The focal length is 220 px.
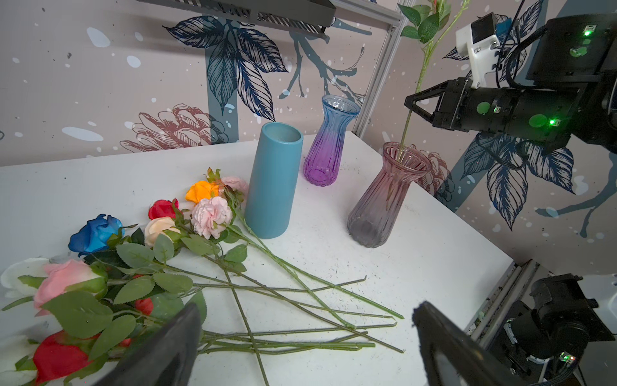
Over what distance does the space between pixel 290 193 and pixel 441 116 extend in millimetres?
273

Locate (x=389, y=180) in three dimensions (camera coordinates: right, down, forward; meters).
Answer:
(0.161, -0.013, 0.424)

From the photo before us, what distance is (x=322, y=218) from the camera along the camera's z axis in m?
0.551

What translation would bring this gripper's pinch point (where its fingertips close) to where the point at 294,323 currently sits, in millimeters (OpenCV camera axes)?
(-20, 158, 263)

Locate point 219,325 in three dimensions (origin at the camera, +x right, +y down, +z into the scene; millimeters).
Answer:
(-134, 195, 330)

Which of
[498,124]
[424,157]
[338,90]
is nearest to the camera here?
[498,124]

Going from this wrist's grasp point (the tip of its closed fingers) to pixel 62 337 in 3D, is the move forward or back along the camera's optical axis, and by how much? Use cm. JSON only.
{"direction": "forward", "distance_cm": 13.1}

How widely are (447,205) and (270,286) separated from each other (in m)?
0.700

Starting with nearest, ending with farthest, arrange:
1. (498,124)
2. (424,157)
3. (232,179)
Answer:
(498,124), (424,157), (232,179)

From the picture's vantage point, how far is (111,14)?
0.427 metres

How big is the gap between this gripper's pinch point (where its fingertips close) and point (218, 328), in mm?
306

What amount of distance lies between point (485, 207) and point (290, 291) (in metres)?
0.673

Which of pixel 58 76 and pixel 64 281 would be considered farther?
pixel 58 76

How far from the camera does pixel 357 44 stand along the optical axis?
777 millimetres

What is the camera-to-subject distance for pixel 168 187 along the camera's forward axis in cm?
50.8

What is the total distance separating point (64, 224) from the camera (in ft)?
1.276

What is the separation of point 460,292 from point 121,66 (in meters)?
0.884

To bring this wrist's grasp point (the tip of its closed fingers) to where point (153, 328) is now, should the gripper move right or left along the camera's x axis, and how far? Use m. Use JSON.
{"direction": "left", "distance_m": 0.202}

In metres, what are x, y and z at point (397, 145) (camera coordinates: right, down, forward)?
(0.189, -0.083, 0.453)

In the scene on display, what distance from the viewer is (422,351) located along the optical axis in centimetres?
8.9

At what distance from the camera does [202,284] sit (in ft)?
1.192

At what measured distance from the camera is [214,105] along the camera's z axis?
634 millimetres

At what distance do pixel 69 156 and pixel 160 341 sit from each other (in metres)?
0.685

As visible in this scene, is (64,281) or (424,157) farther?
(424,157)

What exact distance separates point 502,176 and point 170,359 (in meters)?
0.837

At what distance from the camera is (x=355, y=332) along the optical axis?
367 mm

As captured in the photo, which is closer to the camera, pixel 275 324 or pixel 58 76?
pixel 275 324
